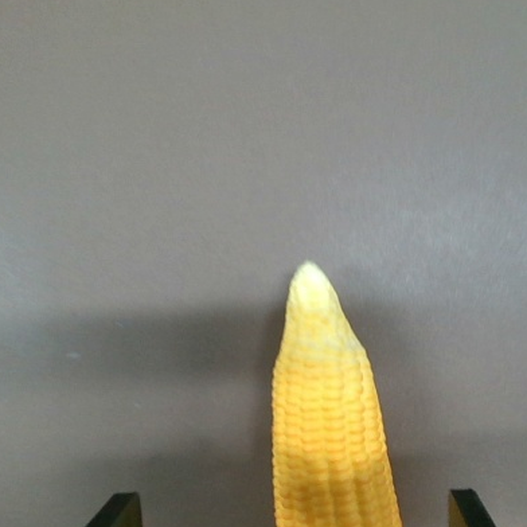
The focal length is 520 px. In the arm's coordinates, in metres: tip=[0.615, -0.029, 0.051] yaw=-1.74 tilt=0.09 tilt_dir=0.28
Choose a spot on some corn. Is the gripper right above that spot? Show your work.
Corn: pixel (335, 484)
Spot straight below the gripper: (300, 483)
Gap right in the picture ≈ 0.011 m
Gap up in the picture ≈ 0.000 m
Picture right, in the arm's axes = (cos(yaw), sin(yaw)) = (cos(-1.74), sin(-1.74)) = (-0.168, -0.986)
Picture up, in the arm's axes = (-sin(yaw), cos(yaw)) = (0.986, -0.168)
Move = gap right × picture right + gap up × picture up = 0.011 × (-0.168, -0.986) + 0.000 × (0.986, -0.168) = (-0.002, -0.011) m
Target = tip + move = (0.615, -0.029) + (-0.002, -0.011) = (0.613, -0.040) m
Distance to move = √((-0.002)² + (-0.011)²) = 0.011 m
Lined up (within 0.02 m)? 0.011 < 0.02, so yes
